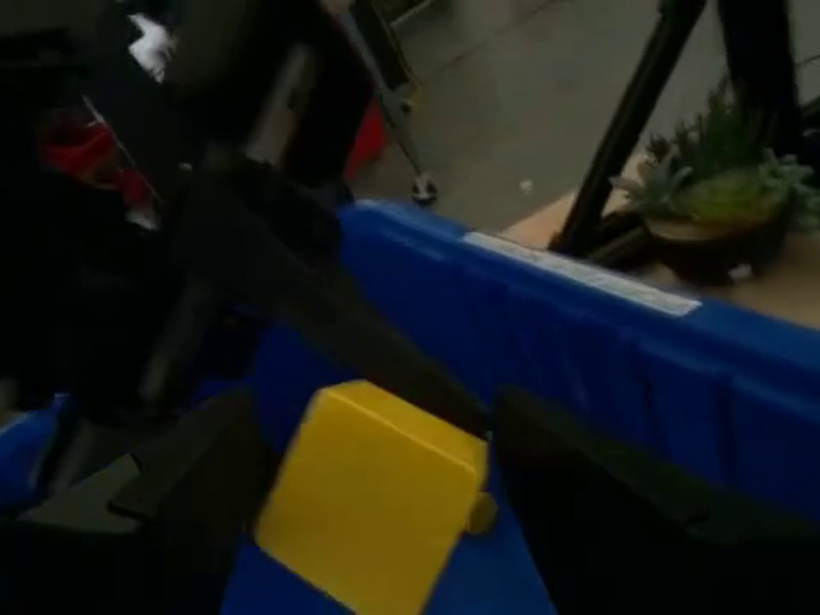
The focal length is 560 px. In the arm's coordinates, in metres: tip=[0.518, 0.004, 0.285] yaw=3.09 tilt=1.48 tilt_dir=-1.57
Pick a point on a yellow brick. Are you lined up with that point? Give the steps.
Yellow brick: at (364, 520)
Going straight down, the gripper lands at: (382, 408)
Offset right in the image ≈ -0.011 m
Offset up in the image ≈ -0.015 m
Image right, in the arm's axes = (cos(yaw), sin(yaw)) = (cos(3.09), sin(3.09)) = (-0.999, 0.052)
Image up, in the arm's axes = (-sin(yaw), cos(yaw)) = (-0.052, -0.999)
Move = offset right × image right + offset up × image up = -0.011 × (-0.999, 0.052) + (-0.015) × (-0.052, -0.999) = (0.012, 0.014) m
New position = tip + move = (0.518, 0.004) + (0.012, 0.014) = (0.530, 0.018) m
Length of the move = √(0.012² + 0.014²) = 0.018 m
Lined up (within 0.02 m)? 0.018 < 0.02, so yes
